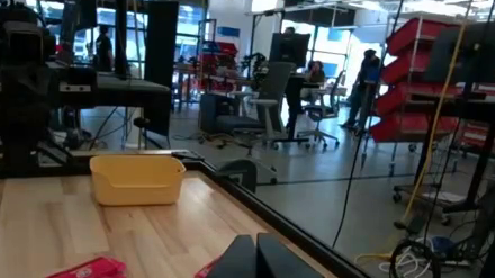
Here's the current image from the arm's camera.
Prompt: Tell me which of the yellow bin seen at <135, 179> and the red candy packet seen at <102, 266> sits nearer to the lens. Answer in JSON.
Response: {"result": "red candy packet"}

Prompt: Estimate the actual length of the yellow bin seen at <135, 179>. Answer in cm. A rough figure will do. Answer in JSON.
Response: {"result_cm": 14}

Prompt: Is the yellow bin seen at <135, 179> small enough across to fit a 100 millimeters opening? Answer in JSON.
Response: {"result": true}

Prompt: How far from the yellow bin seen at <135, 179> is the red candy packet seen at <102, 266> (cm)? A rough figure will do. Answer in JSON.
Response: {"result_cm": 22}

